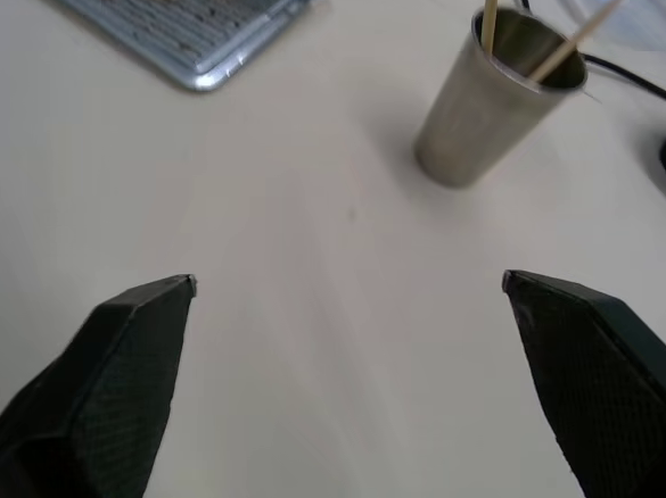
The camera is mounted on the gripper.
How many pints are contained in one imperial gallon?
Eight pints

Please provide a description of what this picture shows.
The picture shows a pale surface viewed between two dark gripper fingers, with a metallic cup holding thin wooden sticks at the upper right and part of a silver-coloured tray at the upper left.

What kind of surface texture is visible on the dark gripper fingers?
The gripper fingers have a fine, textured, grid-like surface.

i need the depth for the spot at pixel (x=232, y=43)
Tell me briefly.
The distance from the camera to the spot at pixel (x=232, y=43) is 293 mm.

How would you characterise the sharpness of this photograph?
The photograph is rather soft and slightly blurry overall.

